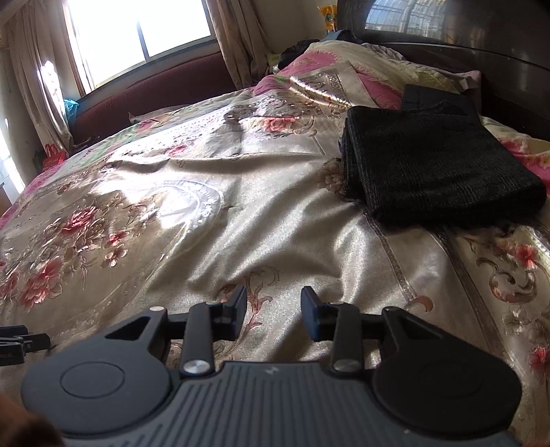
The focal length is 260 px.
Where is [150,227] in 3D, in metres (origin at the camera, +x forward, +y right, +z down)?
(0.300, -0.154, -0.004)

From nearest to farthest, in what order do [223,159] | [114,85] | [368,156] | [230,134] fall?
[368,156] → [223,159] → [230,134] → [114,85]

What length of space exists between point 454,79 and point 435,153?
404 millimetres

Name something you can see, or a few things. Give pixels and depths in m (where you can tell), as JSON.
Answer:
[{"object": "dark pants", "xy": [437, 172], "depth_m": 0.217}, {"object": "dark headboard", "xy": [481, 52]}, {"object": "maroon bench", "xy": [155, 89], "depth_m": 1.761}]

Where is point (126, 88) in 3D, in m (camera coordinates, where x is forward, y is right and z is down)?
(1.774, -1.306, -1.282)

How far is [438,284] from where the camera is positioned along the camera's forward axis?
14.0 cm

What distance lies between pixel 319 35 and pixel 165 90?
4.296ft

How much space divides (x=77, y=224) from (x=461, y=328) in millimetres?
552

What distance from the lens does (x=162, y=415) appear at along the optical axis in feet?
0.125

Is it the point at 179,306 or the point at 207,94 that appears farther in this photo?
the point at 207,94

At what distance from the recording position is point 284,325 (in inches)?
6.62

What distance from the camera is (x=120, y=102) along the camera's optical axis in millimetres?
1747

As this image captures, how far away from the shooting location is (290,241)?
229mm

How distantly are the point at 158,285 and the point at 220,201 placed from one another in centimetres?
13.9

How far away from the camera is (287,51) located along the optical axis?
1277 mm

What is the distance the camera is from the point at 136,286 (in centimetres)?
22.5

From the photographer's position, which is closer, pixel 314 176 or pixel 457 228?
pixel 457 228

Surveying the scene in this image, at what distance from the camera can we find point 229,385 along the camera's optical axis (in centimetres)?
5.0
